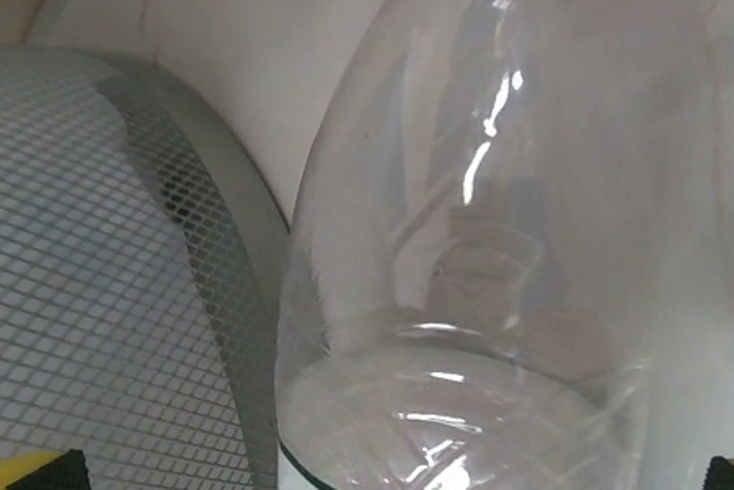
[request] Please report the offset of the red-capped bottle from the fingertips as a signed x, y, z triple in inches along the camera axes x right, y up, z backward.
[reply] (0.4, 0.8, -0.1)
